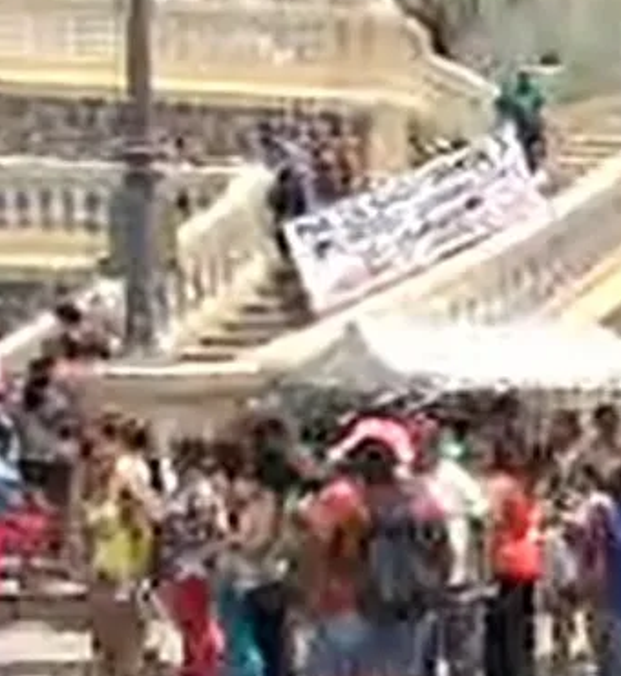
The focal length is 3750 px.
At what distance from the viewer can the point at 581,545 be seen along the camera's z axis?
63.3ft

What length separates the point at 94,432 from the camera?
23541 millimetres

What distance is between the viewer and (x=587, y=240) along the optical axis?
110ft

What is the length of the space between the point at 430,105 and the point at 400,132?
92cm

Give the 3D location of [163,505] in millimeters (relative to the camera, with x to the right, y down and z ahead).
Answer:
(-808, 918, 20584)

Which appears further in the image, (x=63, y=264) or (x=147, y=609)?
(x=63, y=264)

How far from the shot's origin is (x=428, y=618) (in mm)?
17400

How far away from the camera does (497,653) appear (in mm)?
19646

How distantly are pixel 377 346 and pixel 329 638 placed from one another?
410 inches

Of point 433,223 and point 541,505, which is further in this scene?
point 433,223

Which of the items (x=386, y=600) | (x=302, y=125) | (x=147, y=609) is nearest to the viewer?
(x=386, y=600)

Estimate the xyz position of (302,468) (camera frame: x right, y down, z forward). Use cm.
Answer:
(-4, 69, 1975)

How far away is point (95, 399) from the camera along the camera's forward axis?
89.8ft

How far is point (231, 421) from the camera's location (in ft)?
90.2

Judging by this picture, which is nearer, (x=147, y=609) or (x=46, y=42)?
(x=147, y=609)

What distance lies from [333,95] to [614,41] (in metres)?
12.7

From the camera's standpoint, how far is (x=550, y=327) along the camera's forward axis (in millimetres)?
30084

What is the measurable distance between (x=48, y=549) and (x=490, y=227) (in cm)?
904

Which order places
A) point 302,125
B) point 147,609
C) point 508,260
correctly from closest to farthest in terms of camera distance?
1. point 147,609
2. point 508,260
3. point 302,125

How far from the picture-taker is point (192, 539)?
20596 mm

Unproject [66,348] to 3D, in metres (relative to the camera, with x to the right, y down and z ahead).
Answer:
(-1.91, 0.08, 29.35)

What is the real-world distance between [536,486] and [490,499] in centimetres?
126

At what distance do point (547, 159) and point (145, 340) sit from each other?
23.7 feet
